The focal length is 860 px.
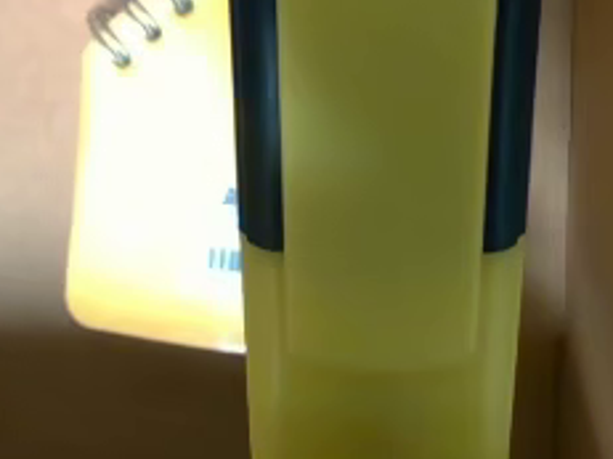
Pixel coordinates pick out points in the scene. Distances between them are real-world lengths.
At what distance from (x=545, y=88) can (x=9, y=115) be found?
4.74 inches

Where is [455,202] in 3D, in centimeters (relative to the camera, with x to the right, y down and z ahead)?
(1.2, -0.2, 6.7)

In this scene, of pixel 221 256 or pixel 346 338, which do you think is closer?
pixel 346 338

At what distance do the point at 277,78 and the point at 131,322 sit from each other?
133 millimetres

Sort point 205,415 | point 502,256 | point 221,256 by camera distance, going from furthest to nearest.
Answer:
point 205,415, point 221,256, point 502,256

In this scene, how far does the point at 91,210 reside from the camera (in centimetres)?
18.8

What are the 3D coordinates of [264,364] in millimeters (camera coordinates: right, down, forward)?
(-3, 12, 75)

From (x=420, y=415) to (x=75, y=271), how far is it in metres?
0.134

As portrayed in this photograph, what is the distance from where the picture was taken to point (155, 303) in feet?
0.610

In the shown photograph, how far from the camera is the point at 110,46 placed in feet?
0.587

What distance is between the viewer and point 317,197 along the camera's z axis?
0.068 meters

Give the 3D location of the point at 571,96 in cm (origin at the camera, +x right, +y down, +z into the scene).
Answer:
(5.8, -2.9, 18.4)

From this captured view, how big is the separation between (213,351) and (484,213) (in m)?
0.141

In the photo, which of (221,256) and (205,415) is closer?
(221,256)

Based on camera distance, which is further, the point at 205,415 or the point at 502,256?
the point at 205,415

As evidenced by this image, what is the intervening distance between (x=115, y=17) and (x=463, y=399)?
0.449 feet

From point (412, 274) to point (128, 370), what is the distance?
0.479 feet

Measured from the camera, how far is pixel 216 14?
0.173 m

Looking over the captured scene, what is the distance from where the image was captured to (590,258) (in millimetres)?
173

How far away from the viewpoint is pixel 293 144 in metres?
0.067

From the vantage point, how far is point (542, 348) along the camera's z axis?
193 millimetres

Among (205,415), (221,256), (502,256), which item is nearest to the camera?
(502,256)

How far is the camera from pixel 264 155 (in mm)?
69
